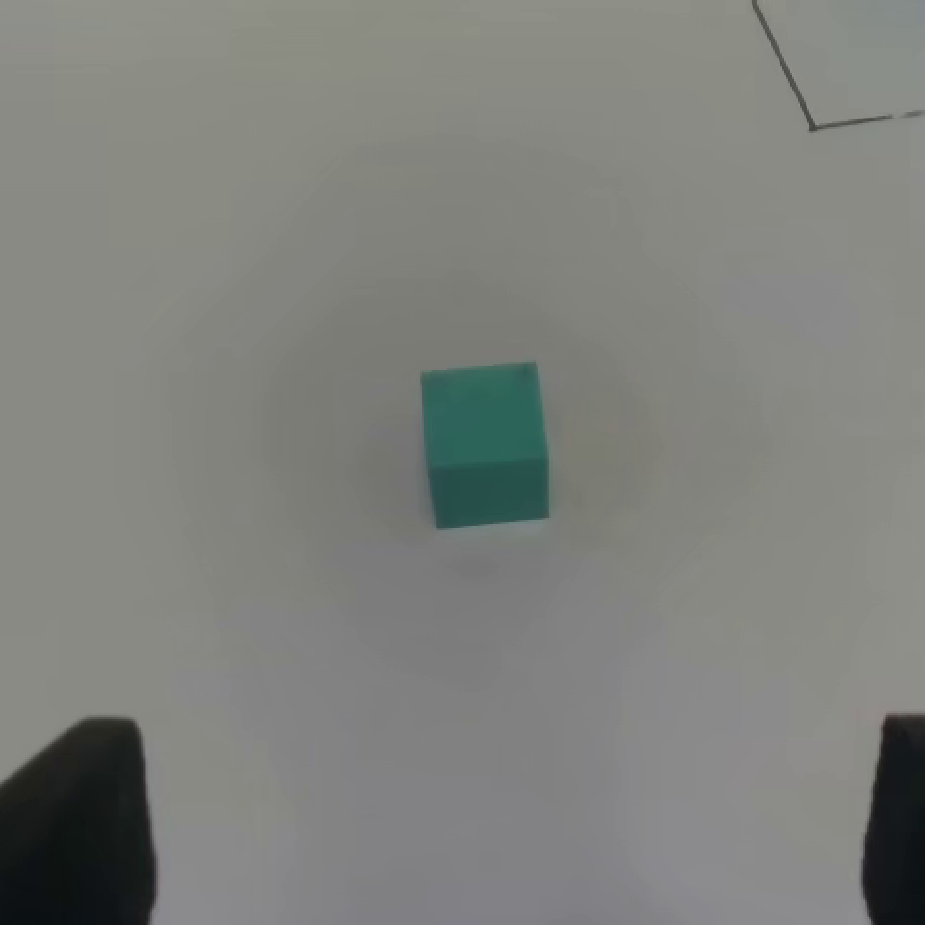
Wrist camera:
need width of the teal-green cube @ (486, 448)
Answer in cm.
approx. 4cm
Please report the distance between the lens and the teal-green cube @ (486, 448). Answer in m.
approx. 0.38m
